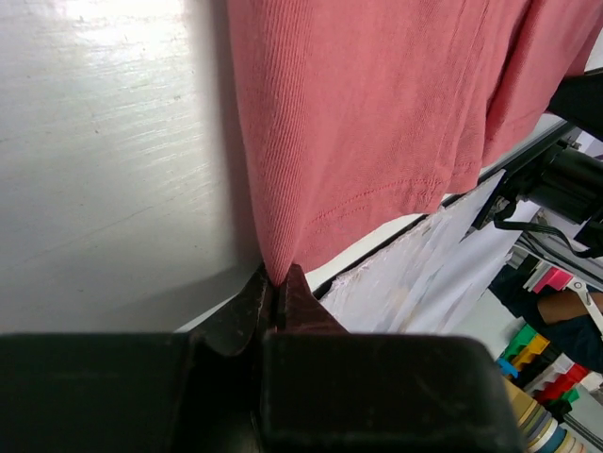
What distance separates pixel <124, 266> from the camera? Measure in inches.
4.0 inches
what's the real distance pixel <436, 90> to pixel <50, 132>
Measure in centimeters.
13.6 centimeters
